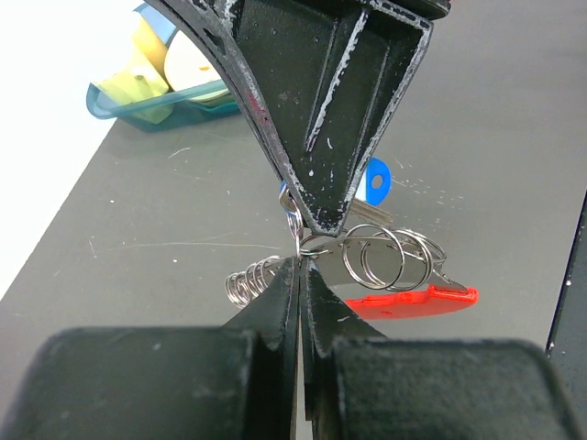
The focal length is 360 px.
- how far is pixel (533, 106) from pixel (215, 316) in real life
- 40.8 cm
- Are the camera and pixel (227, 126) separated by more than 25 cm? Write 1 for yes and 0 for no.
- 1
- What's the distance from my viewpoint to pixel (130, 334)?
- 3.5 cm
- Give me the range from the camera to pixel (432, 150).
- 38.8 cm
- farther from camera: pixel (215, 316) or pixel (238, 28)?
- pixel (215, 316)
